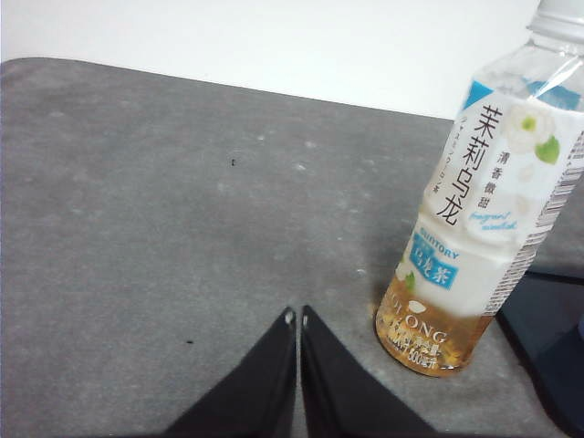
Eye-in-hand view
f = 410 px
Please tell me the depth of point column 331, row 389 as seen from the camera. Tell me briefly.
Point column 331, row 389 lies at roughly 0.08 m from the camera.

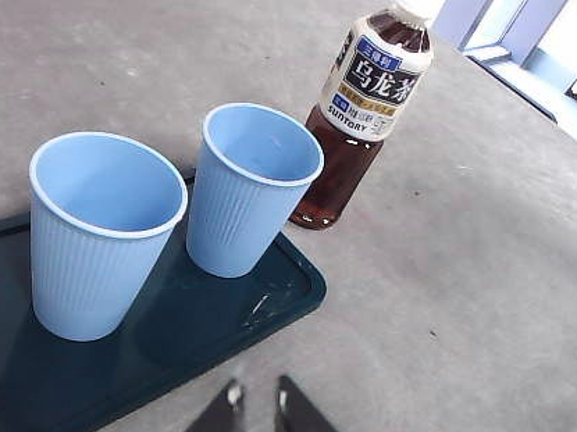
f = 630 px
Please tell me the depth of point column 206, row 264 as seen from the camera. Tell me briefly.
Point column 206, row 264 lies at roughly 0.46 m from the camera.

